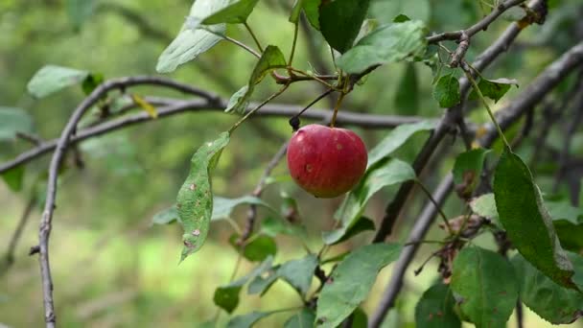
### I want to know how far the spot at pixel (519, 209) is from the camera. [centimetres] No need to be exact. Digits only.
59

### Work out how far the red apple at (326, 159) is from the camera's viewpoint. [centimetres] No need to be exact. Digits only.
60

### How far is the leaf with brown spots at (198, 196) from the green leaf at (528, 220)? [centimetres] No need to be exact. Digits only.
19

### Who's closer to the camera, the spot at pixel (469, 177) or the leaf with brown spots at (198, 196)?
leaf with brown spots at (198, 196)

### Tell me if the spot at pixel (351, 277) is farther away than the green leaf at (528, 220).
Yes.

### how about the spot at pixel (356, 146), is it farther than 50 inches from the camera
No.

